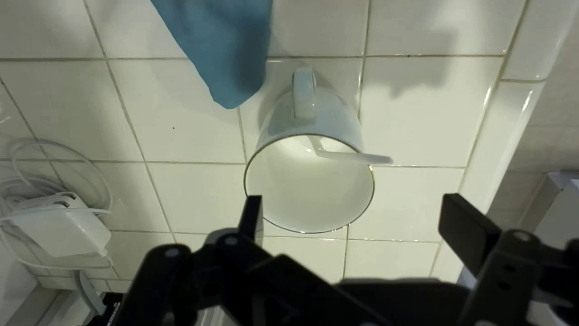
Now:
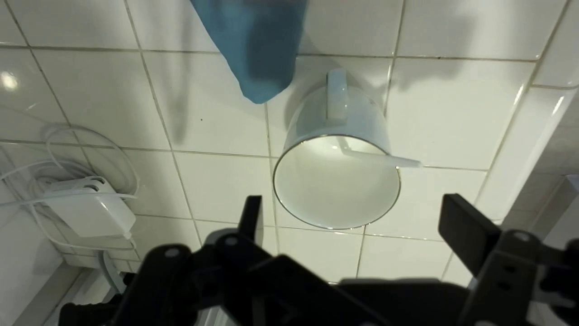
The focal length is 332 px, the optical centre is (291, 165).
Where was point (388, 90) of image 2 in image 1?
[360, 90]
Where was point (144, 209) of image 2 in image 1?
[119, 224]
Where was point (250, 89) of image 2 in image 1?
[221, 94]
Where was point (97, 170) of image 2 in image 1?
[67, 186]
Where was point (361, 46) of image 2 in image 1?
[330, 47]
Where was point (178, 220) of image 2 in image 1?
[156, 234]
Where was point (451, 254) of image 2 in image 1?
[436, 257]
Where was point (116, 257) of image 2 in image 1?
[93, 276]
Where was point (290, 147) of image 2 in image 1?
[260, 148]
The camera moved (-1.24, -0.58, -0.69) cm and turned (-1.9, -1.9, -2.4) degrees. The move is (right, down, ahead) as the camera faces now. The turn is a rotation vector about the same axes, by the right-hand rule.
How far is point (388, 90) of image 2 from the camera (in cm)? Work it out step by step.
In image 1: (360, 90)
Lens distortion: small
Corrected for the turn = (360, 90) rotated by (1.9, 1.9, 2.4) degrees = (376, 81)
Parallax in x = 376 − 388 = -12 px
Pixels from centre = 376 − 291 = 85 px
Depth = (focal length × move right − pixels from centre × move ahead) / parallax = (332 × (-1.24) − 85 × (-0.69)) / (-12) = (-411.68 − (-58.65)) / (-12) = -353.03 / (-12) = 29.4 cm
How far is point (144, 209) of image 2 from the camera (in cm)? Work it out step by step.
In image 1: (119, 224)
Lens distortion: small
Corrected for the turn = (119, 224) rotated by (1.9, 1.9, 2.4) degrees = (132, 205)
Parallax in x = 132 − 144 = -12 px
Pixels from centre = 132 − 291 = -159 px
Depth = (focal length × move right − pixels from centre × move ahead) / parallax = (332 × (-1.24) − (-159) × (-0.69)) / (-12) = (-411.68 − 109.71) / (-12) = -521.39 / (-12) = 43.4 cm
